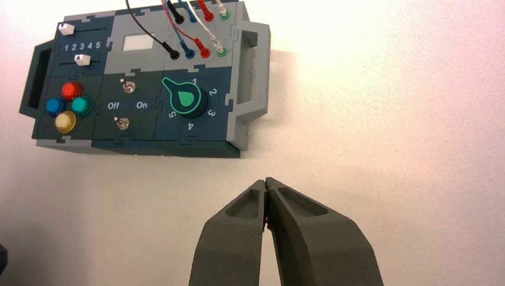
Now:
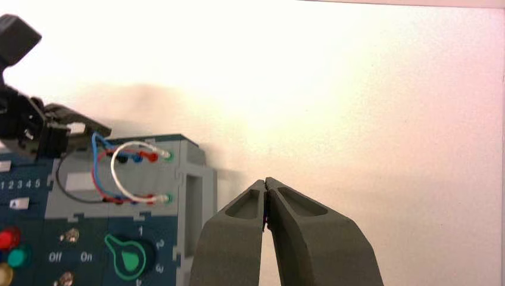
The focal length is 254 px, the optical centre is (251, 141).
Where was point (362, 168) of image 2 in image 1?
[426, 131]
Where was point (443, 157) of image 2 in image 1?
out of view
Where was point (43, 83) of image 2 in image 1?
hidden
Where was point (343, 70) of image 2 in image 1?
[411, 24]
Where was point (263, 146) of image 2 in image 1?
[314, 102]
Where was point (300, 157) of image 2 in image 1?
[355, 115]
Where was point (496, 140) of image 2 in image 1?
out of view
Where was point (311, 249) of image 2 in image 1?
on the gripper
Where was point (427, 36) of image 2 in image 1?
out of view
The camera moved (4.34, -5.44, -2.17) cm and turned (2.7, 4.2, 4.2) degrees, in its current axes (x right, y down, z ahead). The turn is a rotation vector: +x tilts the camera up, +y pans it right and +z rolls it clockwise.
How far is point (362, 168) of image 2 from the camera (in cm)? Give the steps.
In image 1: (426, 131)
Lens distortion: small
Without the rotation = (426, 131) rotated by (-2.7, -4.2, -4.2) degrees = (399, 132)
Parallax in x = 399 − 362 = 37 px
Pixels from centre = 399 − 251 = 148 px
Depth = (focal length × move right − pixels from centre × move ahead) / parallax = (254 × 4.34 − 148 × (-2.17)) / 37 = (1102.36 − (-321.16)) / 37 = 1423.52 / 37 = 38.5 cm
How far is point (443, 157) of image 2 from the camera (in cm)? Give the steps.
In image 1: out of view, so can't triangulate
Depth ≈ 36.7 cm
